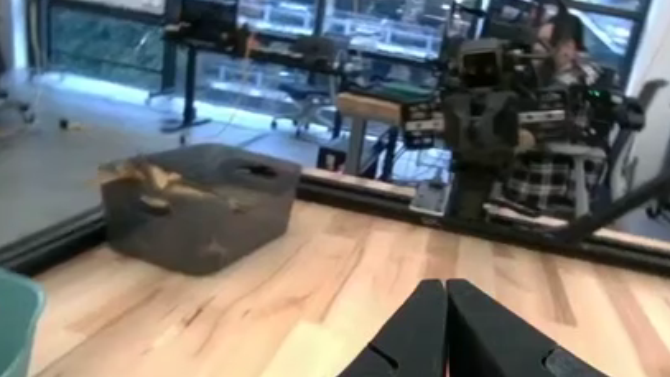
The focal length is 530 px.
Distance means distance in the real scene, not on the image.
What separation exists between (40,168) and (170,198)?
314.1 cm

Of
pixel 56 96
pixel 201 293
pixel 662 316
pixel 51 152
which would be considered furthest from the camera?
pixel 56 96

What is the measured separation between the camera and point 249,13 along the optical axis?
4.346 metres

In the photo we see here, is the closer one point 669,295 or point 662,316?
point 662,316

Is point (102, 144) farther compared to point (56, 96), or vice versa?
point (56, 96)

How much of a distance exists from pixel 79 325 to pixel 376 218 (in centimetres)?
42.5

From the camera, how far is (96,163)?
345.5 cm

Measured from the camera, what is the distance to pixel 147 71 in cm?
454.0

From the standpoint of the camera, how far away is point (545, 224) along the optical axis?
75.6 centimetres

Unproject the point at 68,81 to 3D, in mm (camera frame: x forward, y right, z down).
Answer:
(4679, -2172, -874)

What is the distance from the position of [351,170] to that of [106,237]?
64.39 inches

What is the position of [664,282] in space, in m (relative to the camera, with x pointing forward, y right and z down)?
(0.661, 0.440, 0.125)

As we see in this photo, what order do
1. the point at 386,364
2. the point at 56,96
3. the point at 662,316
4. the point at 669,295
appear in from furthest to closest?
1. the point at 56,96
2. the point at 669,295
3. the point at 662,316
4. the point at 386,364

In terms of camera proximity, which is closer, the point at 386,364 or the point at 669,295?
the point at 386,364

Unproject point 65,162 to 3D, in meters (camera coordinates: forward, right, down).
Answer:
(3.412, -1.612, -0.153)

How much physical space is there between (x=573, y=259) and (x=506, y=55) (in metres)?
0.306

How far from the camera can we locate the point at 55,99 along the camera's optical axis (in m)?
4.432

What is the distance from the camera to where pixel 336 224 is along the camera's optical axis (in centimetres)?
70.7

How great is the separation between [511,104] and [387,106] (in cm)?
147.5

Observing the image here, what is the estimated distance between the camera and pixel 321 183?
83.1cm

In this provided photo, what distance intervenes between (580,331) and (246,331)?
324 mm

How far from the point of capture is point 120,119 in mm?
4407

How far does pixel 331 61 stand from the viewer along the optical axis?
3.979 m
